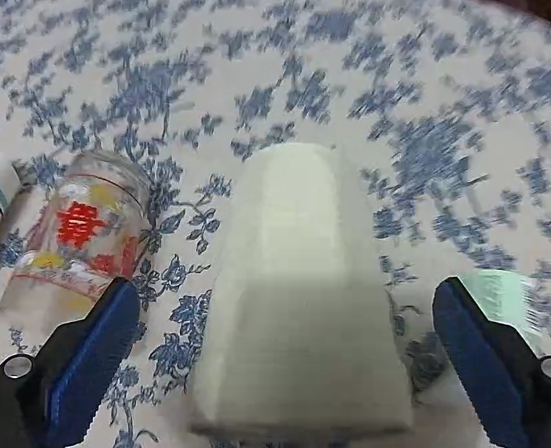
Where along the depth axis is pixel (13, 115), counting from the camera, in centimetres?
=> 29.9 cm
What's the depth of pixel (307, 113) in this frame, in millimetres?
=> 298 mm
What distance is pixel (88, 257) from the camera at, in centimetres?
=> 17.9 cm
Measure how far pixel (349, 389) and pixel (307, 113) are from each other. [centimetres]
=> 22.2 cm
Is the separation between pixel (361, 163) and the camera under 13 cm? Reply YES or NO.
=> NO
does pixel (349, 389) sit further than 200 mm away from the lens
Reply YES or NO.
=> NO
